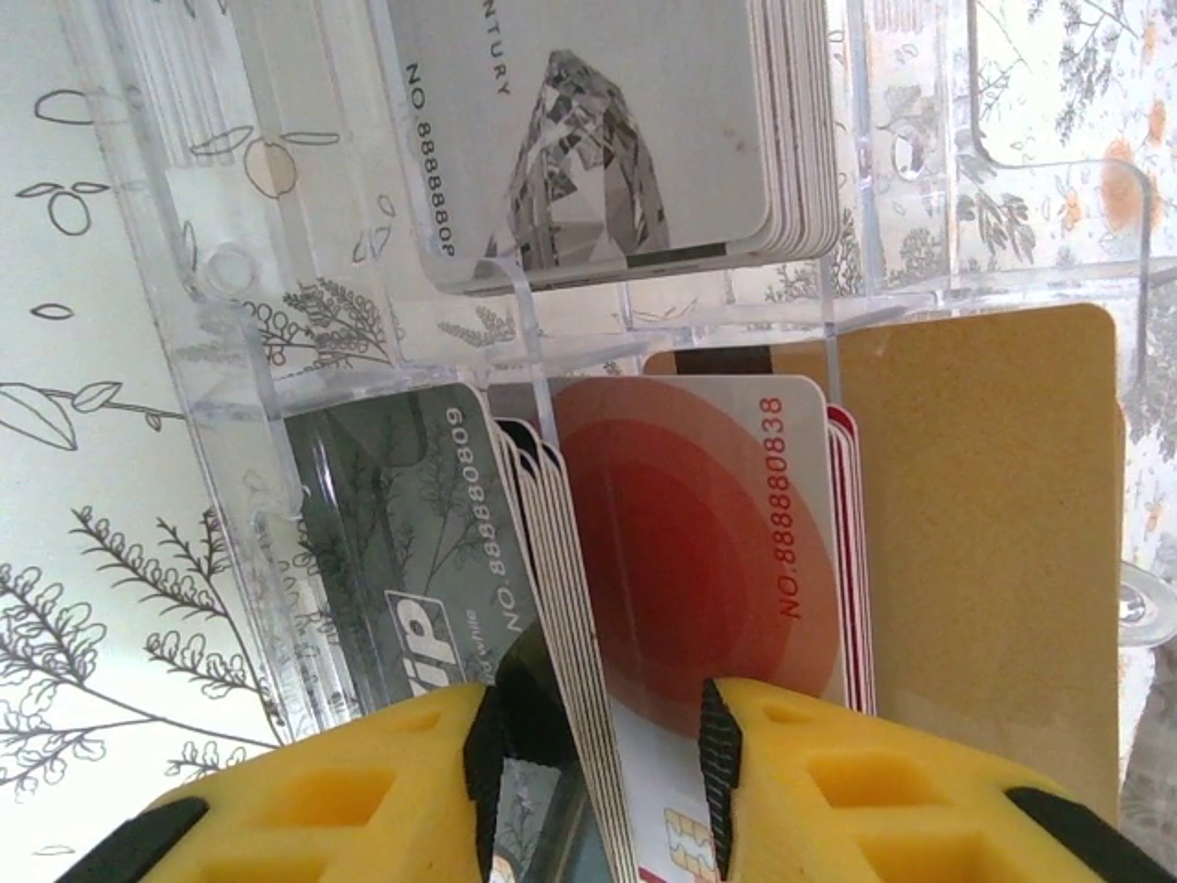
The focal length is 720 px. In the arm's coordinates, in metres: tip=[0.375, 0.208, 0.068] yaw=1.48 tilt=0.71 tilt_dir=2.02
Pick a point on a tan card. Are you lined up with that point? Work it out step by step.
Tan card: pixel (994, 552)
Going straight down, the gripper lands at: (603, 714)
Gap right in the image ≈ 0.031 m
Gap up in the image ≈ 0.023 m
Image right, in the arm's axes = (cos(yaw), sin(yaw)) = (cos(1.48), sin(1.48)) = (0.091, 0.996)
Image up, in the arm's axes = (-sin(yaw), cos(yaw)) = (-0.996, 0.091)
Move = gap right × image right + gap up × image up = 0.031 × (0.091, 0.996) + 0.023 × (-0.996, 0.091) = (-0.020, 0.033) m
Target = tip + move = (0.375, 0.208) + (-0.020, 0.033) = (0.355, 0.241) m
Distance to move = √((-0.020)² + 0.033²) = 0.039 m
Lined up (within 0.02 m)? 0.039 ≥ 0.02, so no
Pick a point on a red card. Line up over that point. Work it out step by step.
Red card: pixel (688, 534)
Going straight down, the gripper lands at: (603, 714)
Gap right in the image ≈ 0.009 m
Gap up in the image ≈ 0.024 m
Image right, in the arm's axes = (cos(yaw), sin(yaw)) = (cos(1.48), sin(1.48)) = (0.091, 0.996)
Image up, in the arm's axes = (-sin(yaw), cos(yaw)) = (-0.996, 0.091)
Move = gap right × image right + gap up × image up = 0.009 × (0.091, 0.996) + 0.024 × (-0.996, 0.091) = (-0.023, 0.011) m
Target = tip + move = (0.375, 0.208) + (-0.023, 0.011) = (0.352, 0.219) m
Distance to move = √((-0.023)² + 0.011²) = 0.025 m
Lined up to begin with (within 0.02 m)? 0.025 ≥ 0.02, so no
